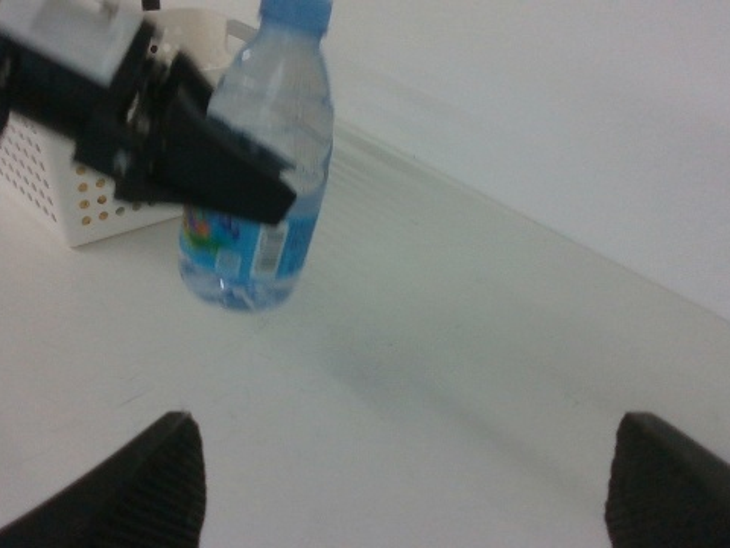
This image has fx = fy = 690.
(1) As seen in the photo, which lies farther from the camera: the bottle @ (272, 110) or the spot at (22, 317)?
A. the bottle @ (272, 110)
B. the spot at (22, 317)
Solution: B
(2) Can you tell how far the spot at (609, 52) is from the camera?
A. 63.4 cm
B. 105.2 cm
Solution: A
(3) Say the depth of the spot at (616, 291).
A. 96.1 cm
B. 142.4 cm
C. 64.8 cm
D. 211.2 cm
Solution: C
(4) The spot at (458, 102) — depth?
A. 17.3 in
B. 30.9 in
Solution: B
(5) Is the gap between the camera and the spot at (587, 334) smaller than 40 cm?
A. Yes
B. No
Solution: B
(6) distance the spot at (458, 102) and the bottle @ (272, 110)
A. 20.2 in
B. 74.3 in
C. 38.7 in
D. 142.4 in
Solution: A
